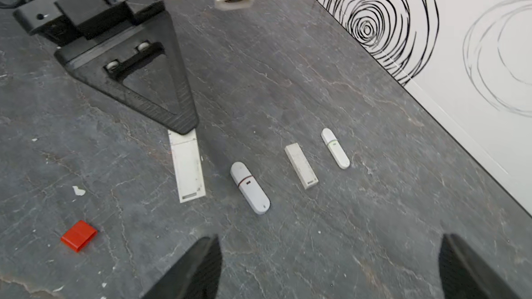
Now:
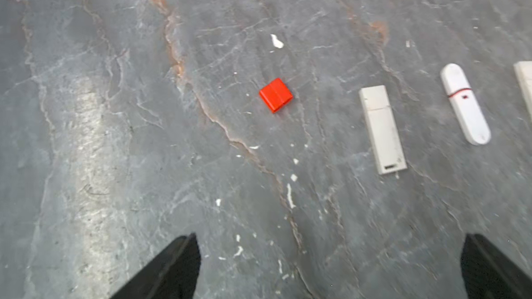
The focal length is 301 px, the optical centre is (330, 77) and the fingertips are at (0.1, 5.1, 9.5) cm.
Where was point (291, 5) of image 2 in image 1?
[91, 157]
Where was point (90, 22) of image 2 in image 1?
out of view
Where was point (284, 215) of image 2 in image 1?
out of view
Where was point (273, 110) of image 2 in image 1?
[77, 248]
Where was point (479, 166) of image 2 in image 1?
[267, 228]
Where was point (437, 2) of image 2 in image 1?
[223, 122]
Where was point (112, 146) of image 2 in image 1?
out of view
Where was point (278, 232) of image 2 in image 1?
out of view
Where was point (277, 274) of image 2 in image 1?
out of view
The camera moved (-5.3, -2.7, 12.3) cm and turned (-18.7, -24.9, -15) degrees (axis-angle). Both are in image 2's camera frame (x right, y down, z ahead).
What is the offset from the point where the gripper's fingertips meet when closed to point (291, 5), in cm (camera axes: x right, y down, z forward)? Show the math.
Match in image 1: (91, 157)
Lens distortion: small
With the camera's turn undone = (91, 157) rotated by (18.7, 24.9, 15) degrees = (259, 14)
Disparity in x = 259 - 291 = -32 px
Pixels from centre = 259 - 330 = -71 px
Depth = (focal length * move right - pixels from centre * move ahead) / disparity = (301 * (-5.3) - (-71) * 12.3) / (-32) = (-1595.3 - (-873.3)) / (-32) = -722 / (-32) = 22.6 cm
Right of the camera ~ -3.0 cm
Down from the camera ~ -5.1 cm
From the fingertips = (right, down, depth) - fingertips = (-3.0, -5.1, 22.6) - (0.1, 5.1, 9.5) = (-3.1, -10.2, 13.1) cm
Would the fingertips close on that exact spot? no
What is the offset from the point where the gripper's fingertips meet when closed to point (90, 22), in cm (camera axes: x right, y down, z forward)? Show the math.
Match in image 1: out of view, so can't triangulate
Estimated depth ~ 19.2 cm
Right of the camera ~ -15.4 cm
Down from the camera ~ -3.3 cm
From the fingertips = (right, down, depth) - fingertips = (-15.4, -3.3, 19.2) - (0.1, 5.1, 9.5) = (-15.5, -8.4, 9.7) cm
Would the fingertips close on that exact spot? no
